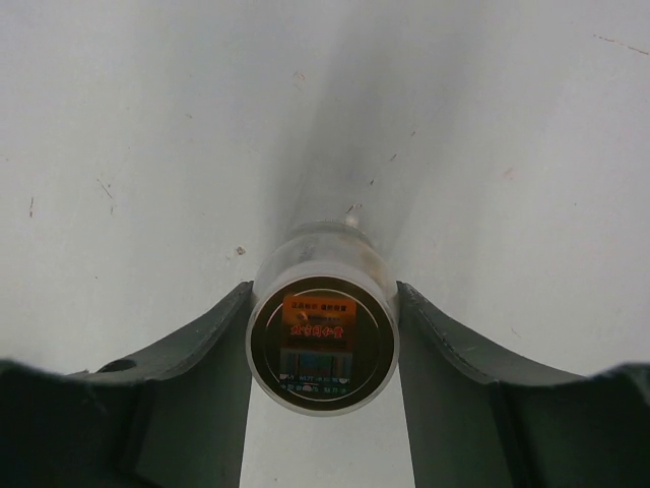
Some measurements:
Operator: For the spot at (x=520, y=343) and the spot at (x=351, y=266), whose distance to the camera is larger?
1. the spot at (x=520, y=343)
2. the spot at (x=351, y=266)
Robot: 1
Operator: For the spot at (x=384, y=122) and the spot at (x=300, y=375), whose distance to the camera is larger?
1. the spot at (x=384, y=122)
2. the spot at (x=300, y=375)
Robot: 1
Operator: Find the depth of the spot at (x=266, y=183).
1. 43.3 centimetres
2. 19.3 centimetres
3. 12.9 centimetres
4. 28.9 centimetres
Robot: 2
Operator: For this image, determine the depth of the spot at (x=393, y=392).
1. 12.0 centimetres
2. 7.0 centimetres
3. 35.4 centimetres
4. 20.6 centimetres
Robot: 4
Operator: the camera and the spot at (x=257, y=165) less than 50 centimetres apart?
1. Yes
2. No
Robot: 1
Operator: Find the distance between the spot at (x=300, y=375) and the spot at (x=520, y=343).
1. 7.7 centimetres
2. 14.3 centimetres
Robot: 2
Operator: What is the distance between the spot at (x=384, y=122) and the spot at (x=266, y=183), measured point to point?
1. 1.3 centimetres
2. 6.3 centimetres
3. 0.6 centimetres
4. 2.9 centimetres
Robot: 2
